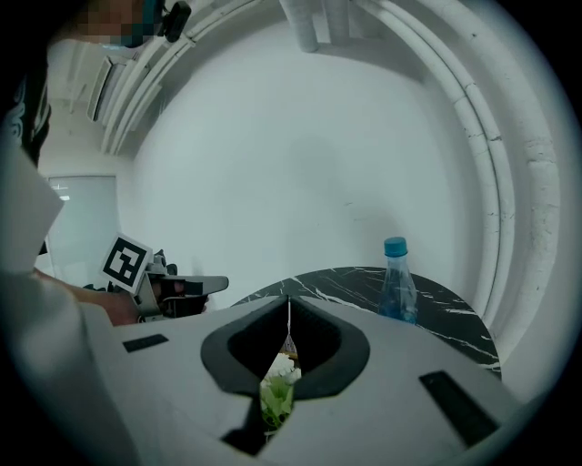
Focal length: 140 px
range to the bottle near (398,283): 15.5 centimeters
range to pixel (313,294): 47.9 centimeters
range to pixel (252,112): 64.6 centimeters
